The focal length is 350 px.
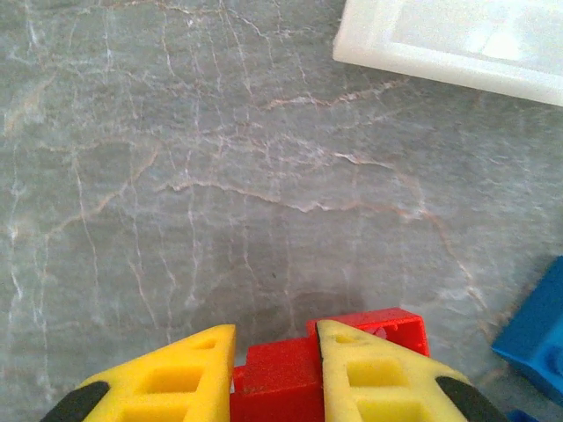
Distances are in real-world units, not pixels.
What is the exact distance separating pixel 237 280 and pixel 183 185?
41 millimetres

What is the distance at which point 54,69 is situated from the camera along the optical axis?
0.132m

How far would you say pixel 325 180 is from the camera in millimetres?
135

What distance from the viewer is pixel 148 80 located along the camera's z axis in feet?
0.440

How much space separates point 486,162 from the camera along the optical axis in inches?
5.55

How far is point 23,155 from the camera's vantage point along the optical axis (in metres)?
0.128

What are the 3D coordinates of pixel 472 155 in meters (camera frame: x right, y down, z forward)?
(0.080, -0.023, 0.141)

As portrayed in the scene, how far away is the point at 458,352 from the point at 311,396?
0.084 m

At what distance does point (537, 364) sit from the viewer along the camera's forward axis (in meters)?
0.116

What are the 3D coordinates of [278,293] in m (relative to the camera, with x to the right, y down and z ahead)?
(0.000, 0.031, 0.130)

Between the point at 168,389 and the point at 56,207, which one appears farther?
the point at 56,207

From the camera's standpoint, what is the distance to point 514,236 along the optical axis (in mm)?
139

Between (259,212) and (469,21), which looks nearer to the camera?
(469,21)

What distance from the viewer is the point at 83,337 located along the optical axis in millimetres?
124

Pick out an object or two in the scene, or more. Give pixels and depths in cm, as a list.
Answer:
- table (220,177): 13.3 cm
- containers (440,53): 10.9 cm

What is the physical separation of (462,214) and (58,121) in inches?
6.36

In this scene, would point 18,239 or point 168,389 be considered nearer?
point 168,389
